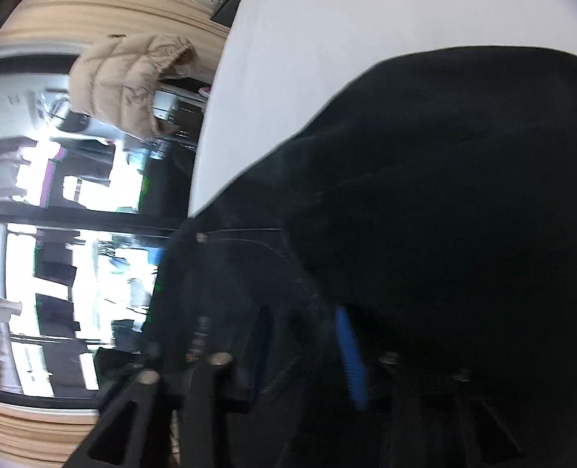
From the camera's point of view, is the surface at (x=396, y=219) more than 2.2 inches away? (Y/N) Y
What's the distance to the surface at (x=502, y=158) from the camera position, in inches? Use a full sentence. The surface at (x=502, y=158) sits 2.6 inches from the camera.
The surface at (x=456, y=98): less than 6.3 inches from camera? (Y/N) Y
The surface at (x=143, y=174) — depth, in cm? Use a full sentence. The camera sees the surface at (x=143, y=174) at a depth of 118.4 centimeters.
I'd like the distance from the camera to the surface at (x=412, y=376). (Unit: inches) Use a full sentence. From the viewpoint of this photo, the surface at (x=412, y=376) is 2.5 inches away.
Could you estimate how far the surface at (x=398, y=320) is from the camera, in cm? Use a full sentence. From the lens, the surface at (x=398, y=320) is about 9.4 centimeters away.
